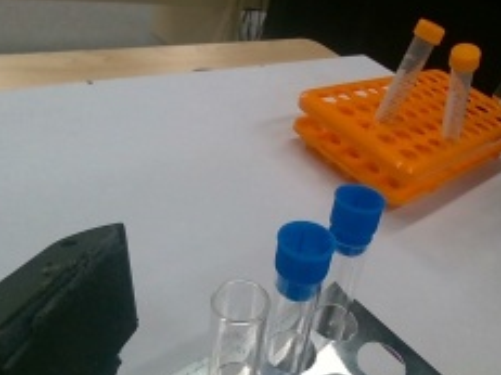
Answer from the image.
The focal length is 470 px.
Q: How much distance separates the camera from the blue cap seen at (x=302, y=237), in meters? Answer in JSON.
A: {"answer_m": 0.132}
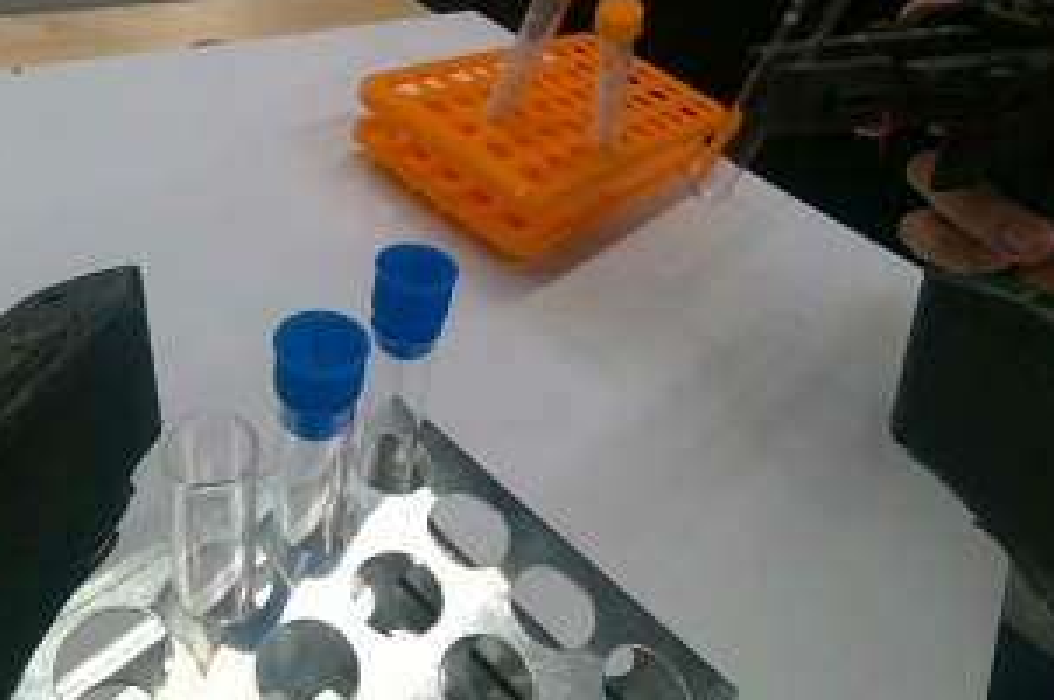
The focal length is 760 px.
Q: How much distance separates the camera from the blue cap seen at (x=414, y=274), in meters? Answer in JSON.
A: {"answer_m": 0.151}
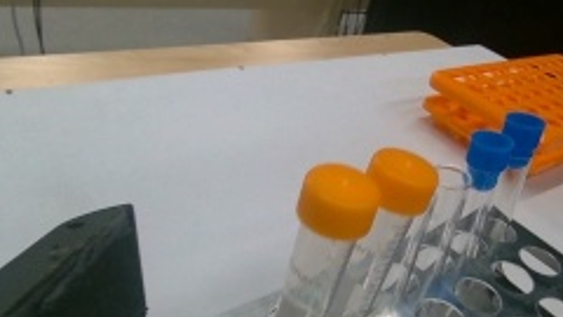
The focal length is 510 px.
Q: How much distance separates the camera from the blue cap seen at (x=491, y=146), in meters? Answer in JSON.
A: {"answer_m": 0.188}
